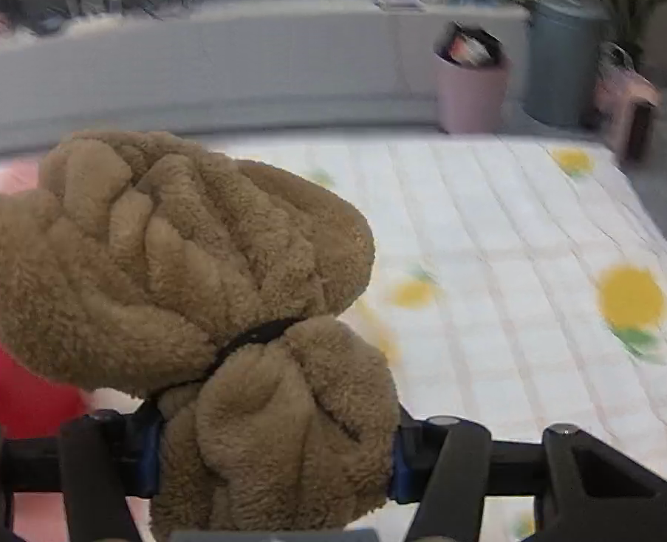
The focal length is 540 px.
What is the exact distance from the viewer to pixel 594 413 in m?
0.360

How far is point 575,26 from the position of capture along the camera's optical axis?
4.533 feet

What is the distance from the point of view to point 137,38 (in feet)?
5.108

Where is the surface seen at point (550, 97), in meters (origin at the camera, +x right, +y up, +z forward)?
(0.675, 0.523, 1.564)

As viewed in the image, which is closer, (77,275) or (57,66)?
(77,275)

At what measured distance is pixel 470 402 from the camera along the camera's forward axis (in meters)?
0.373

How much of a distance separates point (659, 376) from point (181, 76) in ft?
5.335

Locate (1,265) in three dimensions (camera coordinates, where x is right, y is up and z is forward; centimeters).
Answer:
(-6.0, 0.1, 8.9)

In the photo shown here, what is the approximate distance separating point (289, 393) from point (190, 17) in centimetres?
172.1

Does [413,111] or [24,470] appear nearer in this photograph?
[24,470]

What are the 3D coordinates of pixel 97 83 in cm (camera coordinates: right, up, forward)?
(-76.2, 61.9, 163.4)

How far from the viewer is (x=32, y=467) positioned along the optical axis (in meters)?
0.081

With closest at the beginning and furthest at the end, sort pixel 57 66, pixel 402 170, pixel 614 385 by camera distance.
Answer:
pixel 614 385
pixel 402 170
pixel 57 66

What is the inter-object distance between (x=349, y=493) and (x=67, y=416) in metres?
0.292

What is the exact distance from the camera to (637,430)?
13.64 inches

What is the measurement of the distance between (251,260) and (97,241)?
1.30 inches

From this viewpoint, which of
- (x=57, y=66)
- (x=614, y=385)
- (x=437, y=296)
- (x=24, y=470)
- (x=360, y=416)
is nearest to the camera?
(x=24, y=470)

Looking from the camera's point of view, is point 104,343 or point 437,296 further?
point 437,296

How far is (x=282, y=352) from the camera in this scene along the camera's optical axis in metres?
0.107

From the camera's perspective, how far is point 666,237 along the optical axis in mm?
1188

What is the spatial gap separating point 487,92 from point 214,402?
1455 millimetres

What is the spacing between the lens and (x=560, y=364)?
39.7cm

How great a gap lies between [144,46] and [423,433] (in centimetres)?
175.1
